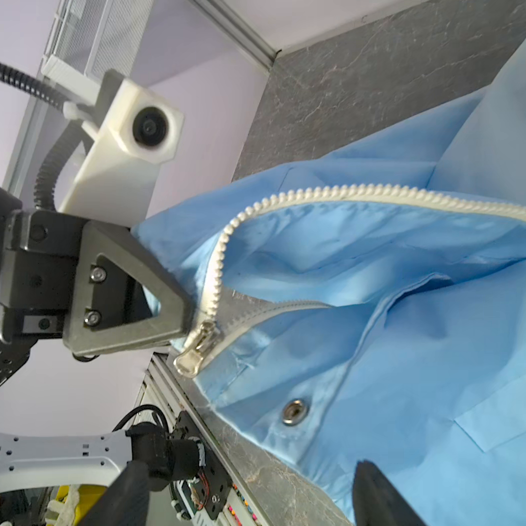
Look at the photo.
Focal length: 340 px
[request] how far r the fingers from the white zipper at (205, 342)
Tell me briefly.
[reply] Approximately 5.8 centimetres.
